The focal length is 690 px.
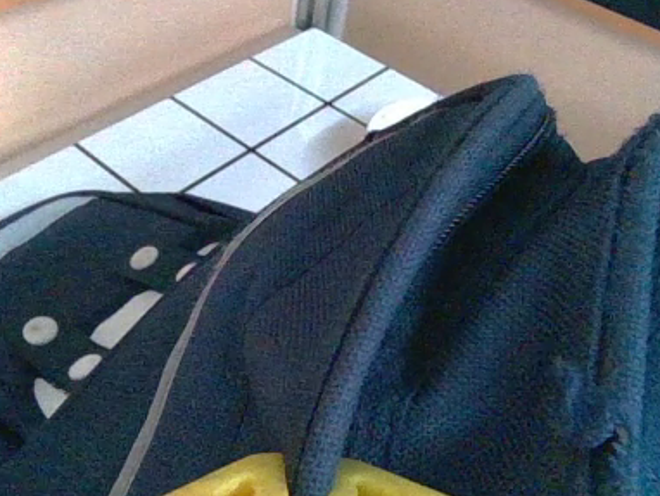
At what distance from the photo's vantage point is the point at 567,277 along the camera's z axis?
0.311ft

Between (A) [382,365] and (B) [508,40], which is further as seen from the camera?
(B) [508,40]

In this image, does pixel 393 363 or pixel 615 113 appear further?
pixel 615 113

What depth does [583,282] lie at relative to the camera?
93mm

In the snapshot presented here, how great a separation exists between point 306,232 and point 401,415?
0.131 ft

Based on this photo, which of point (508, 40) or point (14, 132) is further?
point (508, 40)

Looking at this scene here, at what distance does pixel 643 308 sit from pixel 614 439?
1.7 centimetres

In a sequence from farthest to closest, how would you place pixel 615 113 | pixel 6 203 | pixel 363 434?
pixel 615 113 > pixel 6 203 > pixel 363 434

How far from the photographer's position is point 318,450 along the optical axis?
8.0 cm

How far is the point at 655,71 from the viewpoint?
0.576 m

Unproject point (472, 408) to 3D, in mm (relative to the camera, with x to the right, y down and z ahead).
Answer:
(19, 22, 94)

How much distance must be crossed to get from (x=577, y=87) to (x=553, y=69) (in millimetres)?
26

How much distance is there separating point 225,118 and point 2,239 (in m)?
0.222

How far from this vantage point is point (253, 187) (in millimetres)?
521

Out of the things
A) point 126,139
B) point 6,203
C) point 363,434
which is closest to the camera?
point 363,434

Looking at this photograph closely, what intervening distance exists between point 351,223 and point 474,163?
0.024 meters

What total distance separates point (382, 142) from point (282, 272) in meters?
0.029

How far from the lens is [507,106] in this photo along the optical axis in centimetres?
10.3

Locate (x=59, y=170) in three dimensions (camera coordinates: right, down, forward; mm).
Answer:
(-203, -58, 500)

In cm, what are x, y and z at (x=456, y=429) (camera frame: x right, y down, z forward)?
(1.7, 2.4, 9.3)

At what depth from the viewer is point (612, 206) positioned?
0.097m

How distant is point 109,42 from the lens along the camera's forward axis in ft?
1.799

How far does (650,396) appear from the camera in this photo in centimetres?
8.5
